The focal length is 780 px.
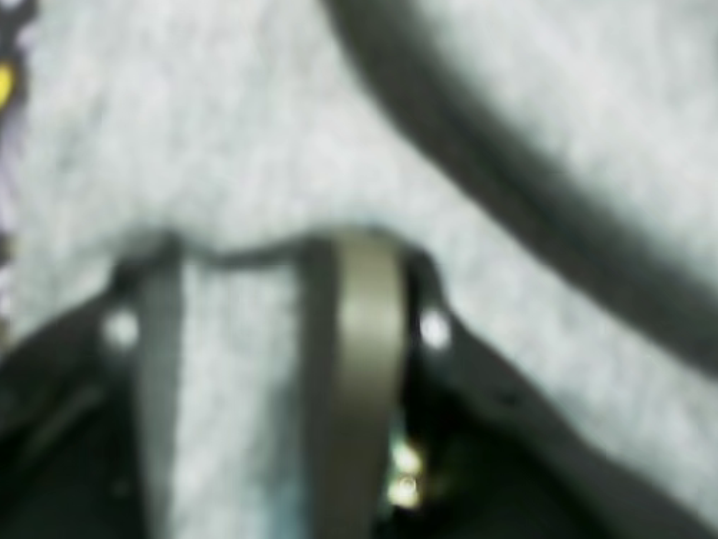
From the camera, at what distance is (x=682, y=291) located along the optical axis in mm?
115

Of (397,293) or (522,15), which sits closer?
(397,293)

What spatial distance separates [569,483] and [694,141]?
2.65 inches

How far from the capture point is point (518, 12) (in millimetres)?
121

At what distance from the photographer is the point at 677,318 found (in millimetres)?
116

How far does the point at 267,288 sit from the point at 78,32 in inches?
2.03

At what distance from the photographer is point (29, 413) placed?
0.247 feet

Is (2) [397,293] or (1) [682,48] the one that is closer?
(2) [397,293]

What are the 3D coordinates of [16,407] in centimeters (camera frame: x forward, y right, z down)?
(7.6, -3.5, 1.4)

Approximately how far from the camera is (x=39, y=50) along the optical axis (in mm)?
122

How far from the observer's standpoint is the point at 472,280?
118 millimetres

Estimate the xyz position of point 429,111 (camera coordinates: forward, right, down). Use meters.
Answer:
(0.121, 0.010, -0.023)

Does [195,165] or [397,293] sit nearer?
[397,293]

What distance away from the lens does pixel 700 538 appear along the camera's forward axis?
0.223 ft

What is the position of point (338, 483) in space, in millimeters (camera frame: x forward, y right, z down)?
(95, -3, 26)

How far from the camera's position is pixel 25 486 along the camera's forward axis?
7.1cm

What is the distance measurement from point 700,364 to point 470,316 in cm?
3.2

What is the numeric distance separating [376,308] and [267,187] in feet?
0.117

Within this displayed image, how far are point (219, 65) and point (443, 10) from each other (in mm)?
34

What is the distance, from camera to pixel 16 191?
12.0 centimetres

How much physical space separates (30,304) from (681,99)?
4.01 inches
